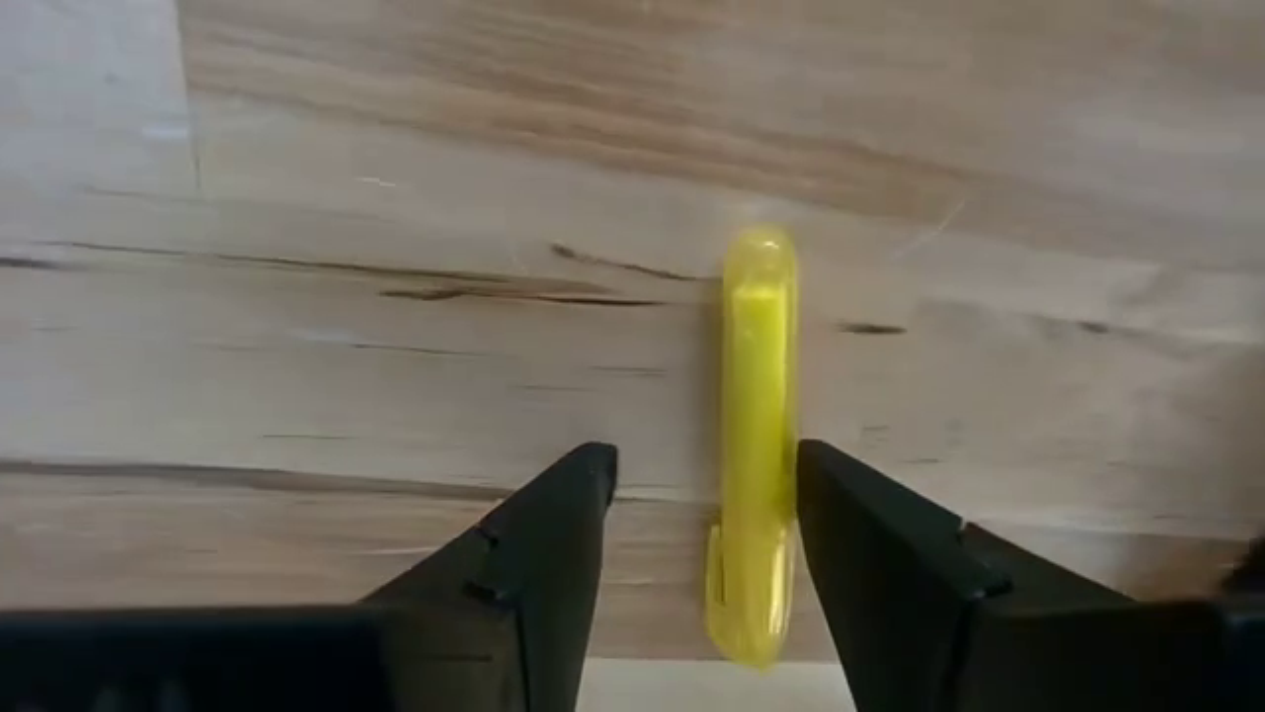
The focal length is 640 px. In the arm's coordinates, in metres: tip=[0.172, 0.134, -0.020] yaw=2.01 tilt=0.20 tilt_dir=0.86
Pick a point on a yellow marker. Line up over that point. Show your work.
Yellow marker: pixel (754, 534)
Where the gripper would land: (703, 464)
Gap right in the picture ≈ 0.008 m
Gap up in the picture ≈ -0.007 m
Picture right, in the arm's axes = (cos(yaw), sin(yaw)) = (cos(2.01), sin(2.01)) = (-0.425, 0.905)
Picture up, in the arm's axes = (-sin(yaw), cos(yaw)) = (-0.905, -0.425)
Move = gap right × picture right + gap up × picture up = 0.008 × (-0.425, 0.905) + (-0.007) × (-0.905, -0.425) = (0.003, 0.010) m
New position = tip + move = (0.172, 0.134) + (0.003, 0.010) = (0.175, 0.144) m
Distance to move = √(0.003² + 0.010²) = 0.010 m
Lined up before moving (within 0.02 m)? 0.010 < 0.02, so yes
